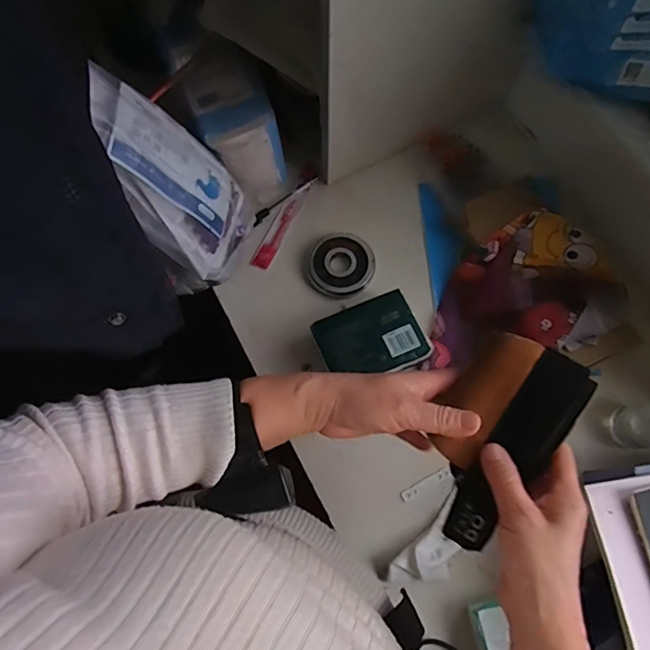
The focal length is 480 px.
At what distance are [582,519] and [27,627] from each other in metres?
0.35

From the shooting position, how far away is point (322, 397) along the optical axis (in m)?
0.37

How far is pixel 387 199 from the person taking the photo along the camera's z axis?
67.9cm

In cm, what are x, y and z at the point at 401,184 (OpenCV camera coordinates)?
(10.7, -19.7, 68.3)

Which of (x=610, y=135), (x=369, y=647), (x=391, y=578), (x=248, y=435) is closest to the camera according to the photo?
(x=369, y=647)

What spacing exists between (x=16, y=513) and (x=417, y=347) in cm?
41.4

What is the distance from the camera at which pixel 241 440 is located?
1.184 feet

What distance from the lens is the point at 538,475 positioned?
1.237 feet

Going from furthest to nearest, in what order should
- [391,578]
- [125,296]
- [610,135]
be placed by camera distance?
[610,135]
[391,578]
[125,296]

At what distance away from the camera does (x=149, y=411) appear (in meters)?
0.34

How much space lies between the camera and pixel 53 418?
31.8cm

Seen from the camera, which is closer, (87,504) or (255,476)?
(87,504)

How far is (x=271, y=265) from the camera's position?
64.5 centimetres

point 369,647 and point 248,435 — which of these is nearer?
point 369,647

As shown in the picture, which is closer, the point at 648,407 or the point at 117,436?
the point at 117,436

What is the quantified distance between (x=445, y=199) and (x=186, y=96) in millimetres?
356

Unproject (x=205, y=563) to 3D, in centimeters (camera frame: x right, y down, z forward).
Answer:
(-5.7, 11.4, 23.2)

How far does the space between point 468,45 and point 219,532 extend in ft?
2.04

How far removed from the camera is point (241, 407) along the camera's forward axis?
35.8 centimetres

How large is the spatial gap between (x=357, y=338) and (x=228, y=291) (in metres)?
0.19

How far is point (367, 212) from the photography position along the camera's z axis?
2.210 ft

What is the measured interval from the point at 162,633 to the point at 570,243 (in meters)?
0.59

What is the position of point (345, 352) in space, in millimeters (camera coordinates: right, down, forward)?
(23, 32, 558)
